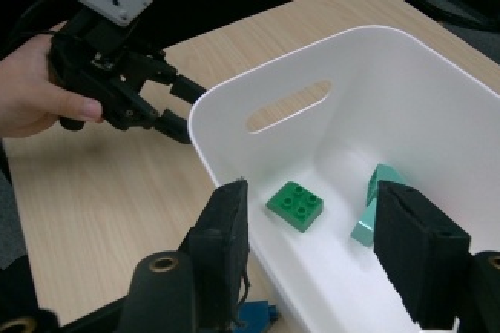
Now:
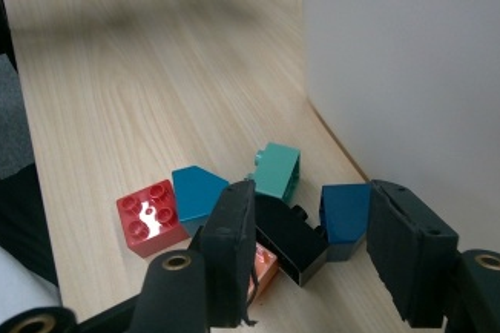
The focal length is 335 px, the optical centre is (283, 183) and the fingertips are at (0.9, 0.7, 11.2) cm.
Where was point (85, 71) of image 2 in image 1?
[68, 196]
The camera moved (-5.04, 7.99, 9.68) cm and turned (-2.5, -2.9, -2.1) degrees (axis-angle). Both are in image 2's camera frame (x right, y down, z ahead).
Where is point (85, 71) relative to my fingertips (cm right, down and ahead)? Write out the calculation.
Same point in image 1: (68, 196)
Lens distortion: small
Without the rotation = (68, 196) rotated by (2.5, 2.9, 2.1) degrees = (91, 174)
Shift in y = 174 − 71 = 103 px
Pixels from centre = 174 − 183 = -9 px
Depth = (focal length × move down − pixels from centre × move ahead) ÷ shift = (335 × 7.99 − (-9) × 9.68) ÷ 103 = (2676.65 − (-87.12)) ÷ 103 = 2763.77 ÷ 103 = 26.8 cm
Right of the camera ≈ -16.0 cm
Down from the camera ≈ -9.1 cm
Offset = (right, down, depth) − fingertips = (-16.0, -9.1, 26.8) − (0.9, 0.7, 11.2) = (-16.9, -9.8, 15.6) cm
Between the fingers? no
